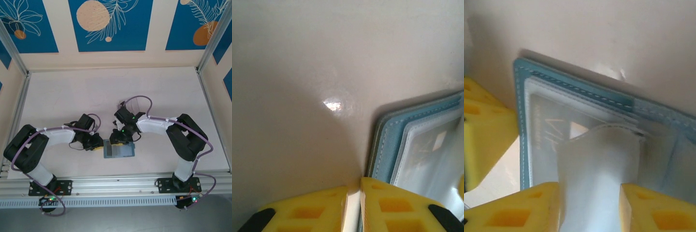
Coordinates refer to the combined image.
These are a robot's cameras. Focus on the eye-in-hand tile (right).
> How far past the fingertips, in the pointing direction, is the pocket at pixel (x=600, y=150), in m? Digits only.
0.014
